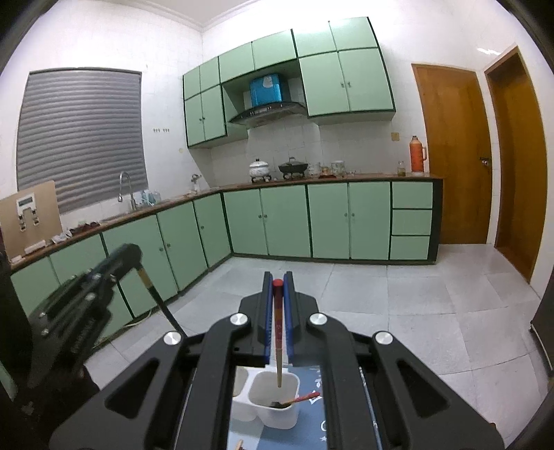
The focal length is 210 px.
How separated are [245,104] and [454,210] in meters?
2.771

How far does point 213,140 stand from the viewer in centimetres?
222.0

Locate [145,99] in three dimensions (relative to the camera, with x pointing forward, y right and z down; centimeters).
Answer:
(169.6, -146.2, -139.8)

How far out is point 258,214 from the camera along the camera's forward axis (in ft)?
6.915

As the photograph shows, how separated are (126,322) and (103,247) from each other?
22.93 inches

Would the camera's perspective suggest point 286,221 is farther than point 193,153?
No

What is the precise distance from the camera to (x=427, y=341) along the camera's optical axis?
32.66 inches

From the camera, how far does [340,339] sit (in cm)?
6.6

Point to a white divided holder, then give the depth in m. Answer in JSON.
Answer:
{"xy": [274, 391], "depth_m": 0.255}

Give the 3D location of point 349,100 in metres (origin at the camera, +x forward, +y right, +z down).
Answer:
(1.507, 0.612, -1.073)

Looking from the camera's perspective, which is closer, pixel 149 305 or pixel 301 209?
pixel 149 305

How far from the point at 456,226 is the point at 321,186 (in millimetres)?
1664

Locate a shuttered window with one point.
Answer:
[83,138]

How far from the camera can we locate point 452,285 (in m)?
1.188

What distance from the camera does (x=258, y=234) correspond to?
7.161 ft

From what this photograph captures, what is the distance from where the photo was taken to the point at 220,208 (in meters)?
2.222

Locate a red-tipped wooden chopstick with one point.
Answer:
(278, 346)

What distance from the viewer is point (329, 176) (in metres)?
1.833

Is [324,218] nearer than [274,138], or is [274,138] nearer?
[324,218]

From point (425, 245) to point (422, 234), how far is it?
0.106 metres
